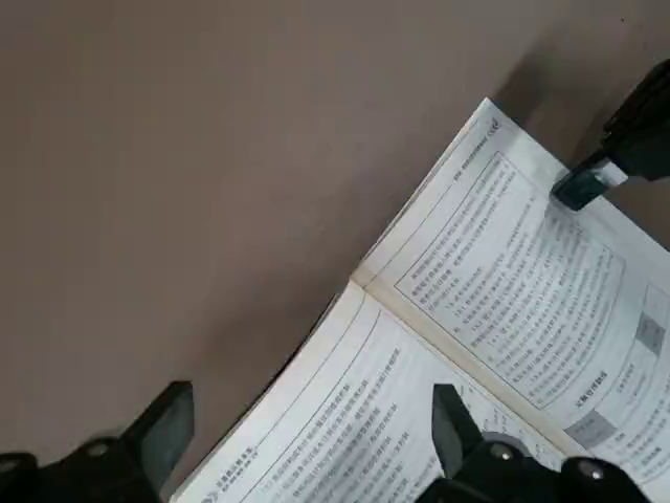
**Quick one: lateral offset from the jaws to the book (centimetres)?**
right 11.1 centimetres

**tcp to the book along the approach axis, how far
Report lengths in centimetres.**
9.2 centimetres

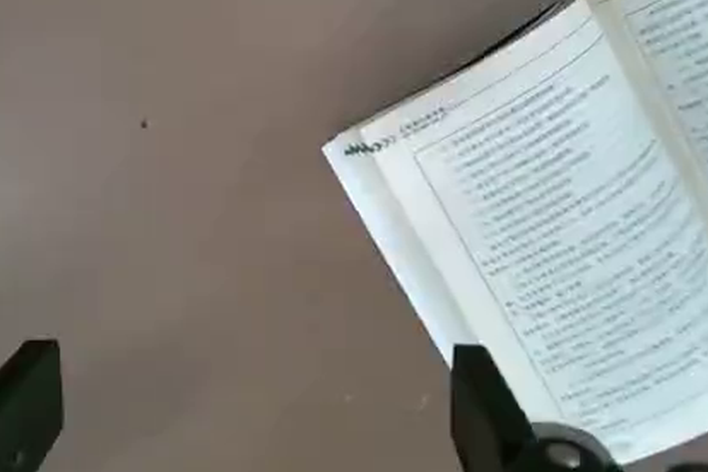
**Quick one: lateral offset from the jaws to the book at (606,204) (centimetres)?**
right 16.5 centimetres

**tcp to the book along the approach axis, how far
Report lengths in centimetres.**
18.7 centimetres

